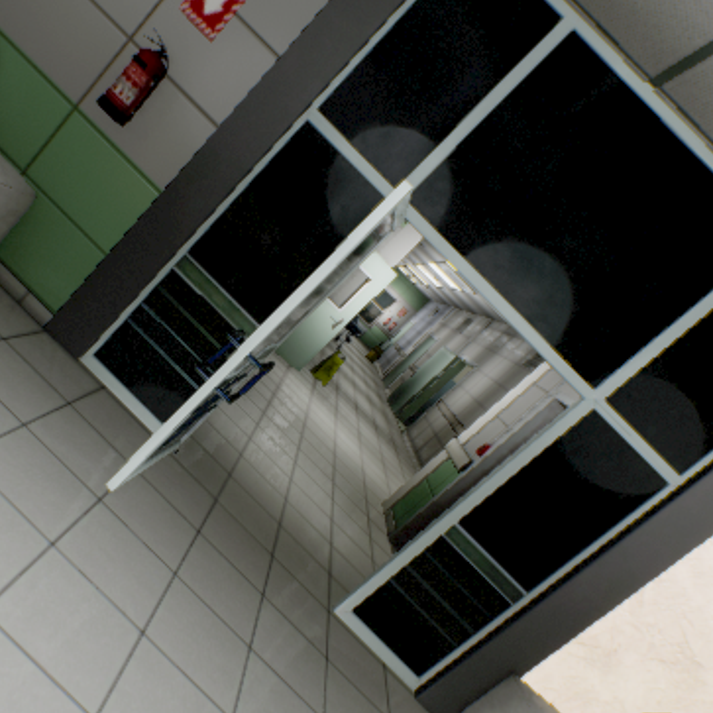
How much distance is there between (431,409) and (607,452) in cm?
1009

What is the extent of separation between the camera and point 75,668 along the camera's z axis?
75.8 inches

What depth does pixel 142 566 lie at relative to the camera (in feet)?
8.72

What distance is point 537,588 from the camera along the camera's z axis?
400 centimetres

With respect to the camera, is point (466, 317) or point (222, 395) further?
point (466, 317)

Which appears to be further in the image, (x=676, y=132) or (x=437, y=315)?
(x=437, y=315)

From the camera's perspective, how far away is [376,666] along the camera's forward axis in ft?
12.7

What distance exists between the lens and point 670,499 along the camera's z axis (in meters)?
3.88

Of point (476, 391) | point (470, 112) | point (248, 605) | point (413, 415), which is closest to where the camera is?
point (248, 605)

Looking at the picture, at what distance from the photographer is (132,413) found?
12.4 feet

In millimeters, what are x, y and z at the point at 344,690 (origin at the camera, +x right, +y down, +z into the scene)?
(-77, 1792, 3330)

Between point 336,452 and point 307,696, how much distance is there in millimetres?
4626

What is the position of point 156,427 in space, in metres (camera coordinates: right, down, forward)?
(-1.27, 0.45, 3.80)

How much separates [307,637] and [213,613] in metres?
0.79

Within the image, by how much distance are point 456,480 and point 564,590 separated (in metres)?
2.45

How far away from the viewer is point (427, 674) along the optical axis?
4.06 metres

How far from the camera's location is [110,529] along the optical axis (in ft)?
8.76

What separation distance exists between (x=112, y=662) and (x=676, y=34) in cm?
355

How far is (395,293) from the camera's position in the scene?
90.7ft

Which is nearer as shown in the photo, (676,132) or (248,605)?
(248,605)

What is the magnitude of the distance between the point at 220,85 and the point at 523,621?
3.61m

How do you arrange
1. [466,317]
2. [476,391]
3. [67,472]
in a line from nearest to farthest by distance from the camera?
[67,472]
[476,391]
[466,317]

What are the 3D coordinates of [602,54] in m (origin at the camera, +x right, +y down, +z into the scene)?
(1.23, -1.56, 3.62)
